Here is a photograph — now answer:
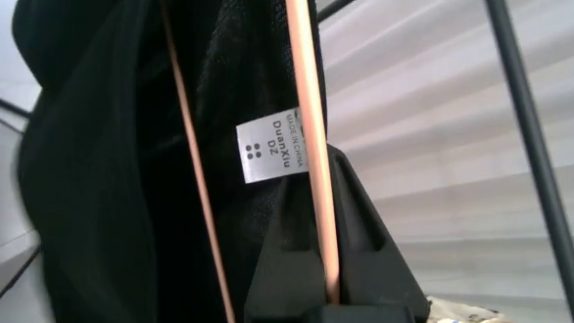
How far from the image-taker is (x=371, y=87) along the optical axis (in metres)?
1.394

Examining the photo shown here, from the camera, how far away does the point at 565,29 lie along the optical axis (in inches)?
33.95

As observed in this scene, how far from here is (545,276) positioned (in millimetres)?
919

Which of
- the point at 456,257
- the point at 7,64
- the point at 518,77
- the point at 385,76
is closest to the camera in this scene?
the point at 518,77

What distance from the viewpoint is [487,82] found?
1.036m

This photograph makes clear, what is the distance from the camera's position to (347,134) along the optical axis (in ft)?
4.959

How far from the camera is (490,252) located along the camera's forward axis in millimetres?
1053

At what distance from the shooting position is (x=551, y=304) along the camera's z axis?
909 millimetres

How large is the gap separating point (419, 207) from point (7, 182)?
128.8 cm

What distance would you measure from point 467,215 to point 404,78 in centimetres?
58.0

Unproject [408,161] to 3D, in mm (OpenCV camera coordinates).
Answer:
(499, 1, 1285)

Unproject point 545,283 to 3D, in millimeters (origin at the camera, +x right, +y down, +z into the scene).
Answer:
(767, 363, 918)

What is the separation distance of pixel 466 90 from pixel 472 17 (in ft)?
0.796

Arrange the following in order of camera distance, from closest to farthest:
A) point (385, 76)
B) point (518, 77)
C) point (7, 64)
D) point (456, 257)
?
point (518, 77) → point (7, 64) → point (456, 257) → point (385, 76)

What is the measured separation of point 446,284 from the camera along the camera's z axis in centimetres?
116.5

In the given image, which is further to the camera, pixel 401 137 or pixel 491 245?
pixel 401 137

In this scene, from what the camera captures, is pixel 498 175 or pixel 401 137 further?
pixel 401 137

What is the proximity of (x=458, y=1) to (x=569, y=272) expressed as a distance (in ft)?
3.139

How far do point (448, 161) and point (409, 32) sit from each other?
0.528 m

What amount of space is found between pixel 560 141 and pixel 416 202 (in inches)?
20.06

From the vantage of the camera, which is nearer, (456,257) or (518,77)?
(518,77)

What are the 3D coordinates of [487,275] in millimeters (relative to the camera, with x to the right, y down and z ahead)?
(684, 390, 1061)

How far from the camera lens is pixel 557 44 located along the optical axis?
2.871 feet
